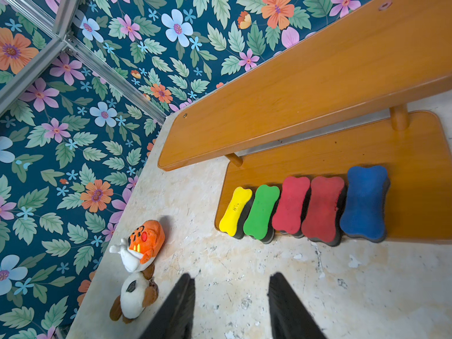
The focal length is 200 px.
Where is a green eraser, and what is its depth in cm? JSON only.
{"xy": [256, 224], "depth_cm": 26.3}
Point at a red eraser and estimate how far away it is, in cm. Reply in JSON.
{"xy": [285, 221], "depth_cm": 23.8}
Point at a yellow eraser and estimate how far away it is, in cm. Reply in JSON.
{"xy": [242, 194], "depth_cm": 30.5}
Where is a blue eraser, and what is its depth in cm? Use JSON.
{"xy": [361, 222], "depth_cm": 18.9}
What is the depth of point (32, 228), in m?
0.56
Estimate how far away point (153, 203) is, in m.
0.54
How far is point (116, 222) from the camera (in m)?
0.73
